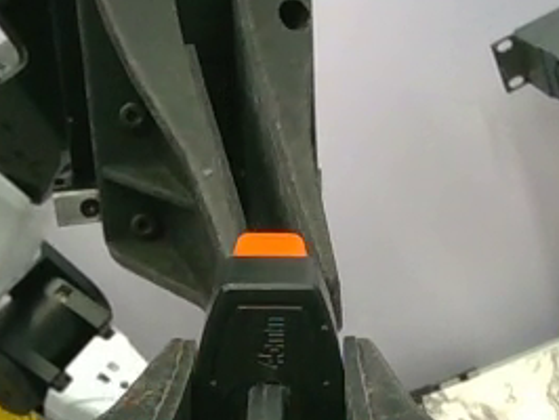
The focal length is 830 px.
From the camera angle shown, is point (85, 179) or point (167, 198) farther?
point (85, 179)

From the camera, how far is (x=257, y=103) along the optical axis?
0.193 meters

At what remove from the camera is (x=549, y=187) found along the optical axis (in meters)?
0.754

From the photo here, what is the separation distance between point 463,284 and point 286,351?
70.5cm

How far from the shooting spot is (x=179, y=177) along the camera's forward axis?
206 mm

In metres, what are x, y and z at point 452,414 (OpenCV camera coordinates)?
(0.164, 0.194, 0.767)

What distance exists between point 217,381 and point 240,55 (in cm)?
10.2

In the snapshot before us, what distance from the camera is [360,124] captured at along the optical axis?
72.0cm

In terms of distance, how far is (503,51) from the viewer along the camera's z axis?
61.7cm

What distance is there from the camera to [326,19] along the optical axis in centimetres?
67.6

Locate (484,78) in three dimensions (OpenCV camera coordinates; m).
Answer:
(0.175, -0.111, 0.703)

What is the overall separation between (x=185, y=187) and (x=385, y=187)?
56.1cm

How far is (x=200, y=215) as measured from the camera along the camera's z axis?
7.66 inches

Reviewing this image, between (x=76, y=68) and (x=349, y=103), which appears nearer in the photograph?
(x=76, y=68)

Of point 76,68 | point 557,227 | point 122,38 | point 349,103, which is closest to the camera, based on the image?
point 122,38

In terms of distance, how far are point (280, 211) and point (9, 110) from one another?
0.196 metres

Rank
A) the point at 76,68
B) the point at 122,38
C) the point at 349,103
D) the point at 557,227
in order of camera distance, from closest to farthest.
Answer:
the point at 122,38, the point at 76,68, the point at 349,103, the point at 557,227

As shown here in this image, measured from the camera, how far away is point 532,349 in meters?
0.837

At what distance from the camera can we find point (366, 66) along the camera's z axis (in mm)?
694

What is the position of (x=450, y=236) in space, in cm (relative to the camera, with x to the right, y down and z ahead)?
(16.2, 2.5, 77.6)

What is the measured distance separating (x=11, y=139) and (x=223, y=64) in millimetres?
177

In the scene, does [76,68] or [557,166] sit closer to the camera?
[76,68]

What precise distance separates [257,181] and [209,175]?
0.014 metres
